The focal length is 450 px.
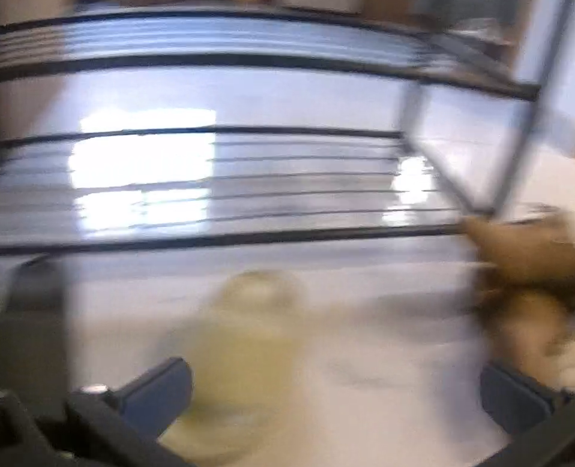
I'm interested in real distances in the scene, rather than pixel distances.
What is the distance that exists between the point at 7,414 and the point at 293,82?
1.224 m

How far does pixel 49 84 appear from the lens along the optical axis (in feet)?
3.044

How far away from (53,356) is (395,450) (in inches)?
12.80

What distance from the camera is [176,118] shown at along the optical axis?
0.917m

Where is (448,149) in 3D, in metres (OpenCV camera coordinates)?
(0.363, -0.195, 0.960)

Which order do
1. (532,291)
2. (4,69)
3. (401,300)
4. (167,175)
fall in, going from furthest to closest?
(167,175), (401,300), (532,291), (4,69)

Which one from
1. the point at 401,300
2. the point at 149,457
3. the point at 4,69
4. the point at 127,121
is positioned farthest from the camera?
the point at 127,121

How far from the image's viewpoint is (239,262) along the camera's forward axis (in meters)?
0.553

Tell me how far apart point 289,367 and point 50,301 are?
0.262 meters

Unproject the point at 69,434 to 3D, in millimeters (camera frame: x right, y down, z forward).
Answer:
(-50, 44, 84)

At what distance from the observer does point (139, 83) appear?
43.12 inches

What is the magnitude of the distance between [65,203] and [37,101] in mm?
413

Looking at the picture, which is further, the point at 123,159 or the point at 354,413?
the point at 123,159

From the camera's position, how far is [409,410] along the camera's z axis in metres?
0.399

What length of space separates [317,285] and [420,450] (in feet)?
0.774

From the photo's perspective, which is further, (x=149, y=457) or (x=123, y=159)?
(x=123, y=159)

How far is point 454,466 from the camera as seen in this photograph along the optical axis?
0.347m

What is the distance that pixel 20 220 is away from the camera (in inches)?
22.52

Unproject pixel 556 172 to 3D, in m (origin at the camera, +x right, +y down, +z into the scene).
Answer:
(0.660, -0.160, 0.959)

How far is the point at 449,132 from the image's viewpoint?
105.6 cm

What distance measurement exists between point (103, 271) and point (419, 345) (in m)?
0.382

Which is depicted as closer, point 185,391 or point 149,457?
point 149,457

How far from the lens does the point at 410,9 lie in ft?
8.194
